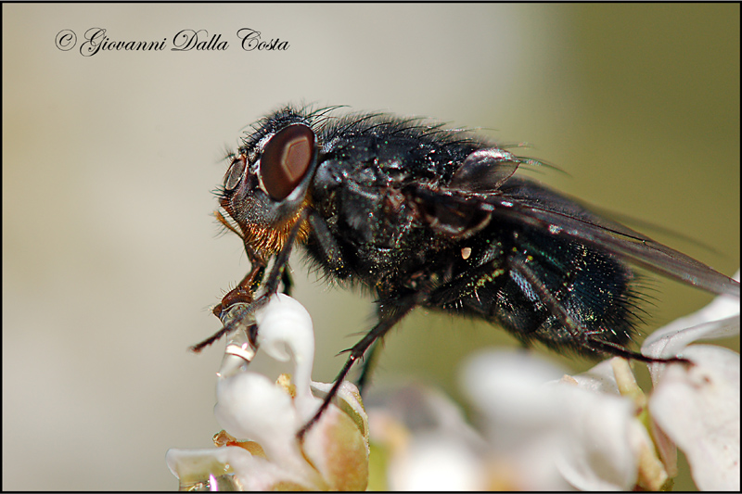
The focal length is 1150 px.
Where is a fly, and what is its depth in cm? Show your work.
Position in the image: (434, 233)
Endpoints: (226, 184), (738, 296)
Apparent size = sqrt((738 - 226)^2 + (296 - 184)^2) = 524 px
Real size ≈ 1.3 cm
Depth = focal length * real size / apparent size = 1150 * 1.3 / 524 = 2.9 cm
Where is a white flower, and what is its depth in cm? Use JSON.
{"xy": [278, 417], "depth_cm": 2.6}
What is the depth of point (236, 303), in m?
0.028
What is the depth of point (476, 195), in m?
0.029
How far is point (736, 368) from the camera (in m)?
0.024
